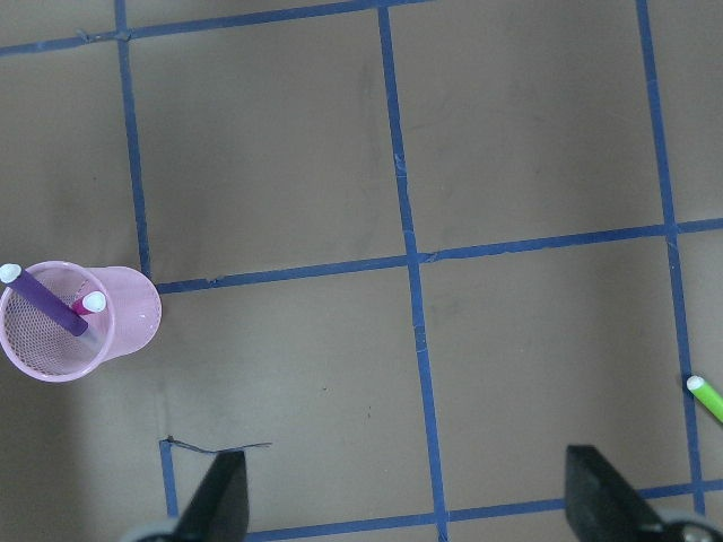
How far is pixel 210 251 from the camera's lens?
0.49 metres

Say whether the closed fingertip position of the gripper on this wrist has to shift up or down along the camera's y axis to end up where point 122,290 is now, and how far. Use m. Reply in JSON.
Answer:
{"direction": "up", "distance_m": 0.042}

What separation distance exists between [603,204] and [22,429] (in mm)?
579

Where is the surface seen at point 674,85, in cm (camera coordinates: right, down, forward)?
(28.6, -17.1, 48.1)

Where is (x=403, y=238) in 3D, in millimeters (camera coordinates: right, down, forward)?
(37, -30, 484)

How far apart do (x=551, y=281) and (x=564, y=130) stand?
0.458 feet

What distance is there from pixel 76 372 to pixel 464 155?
368 millimetres

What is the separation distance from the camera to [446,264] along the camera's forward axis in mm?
484

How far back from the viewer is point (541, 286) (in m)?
0.48

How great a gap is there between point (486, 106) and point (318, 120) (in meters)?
0.15

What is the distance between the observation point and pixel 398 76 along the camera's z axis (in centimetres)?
48.4

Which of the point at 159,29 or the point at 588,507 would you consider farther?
the point at 159,29

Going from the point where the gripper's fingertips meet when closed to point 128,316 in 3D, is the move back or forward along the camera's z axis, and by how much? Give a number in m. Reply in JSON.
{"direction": "forward", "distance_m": 0.255}

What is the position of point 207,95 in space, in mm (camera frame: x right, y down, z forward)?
(-145, -163, 486)

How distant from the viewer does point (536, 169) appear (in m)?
0.48

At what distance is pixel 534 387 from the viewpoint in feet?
1.58

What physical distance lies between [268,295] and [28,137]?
0.27 m

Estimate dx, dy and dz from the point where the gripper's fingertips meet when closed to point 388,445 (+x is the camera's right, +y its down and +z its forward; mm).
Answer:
(11, 103, 324)

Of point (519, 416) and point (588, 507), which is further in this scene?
point (519, 416)

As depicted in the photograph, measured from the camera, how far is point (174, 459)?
0.49 meters

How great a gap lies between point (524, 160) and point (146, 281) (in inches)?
14.10

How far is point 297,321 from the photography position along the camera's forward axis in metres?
0.48

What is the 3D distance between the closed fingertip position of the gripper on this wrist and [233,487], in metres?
0.05

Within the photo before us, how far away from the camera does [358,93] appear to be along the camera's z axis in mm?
485
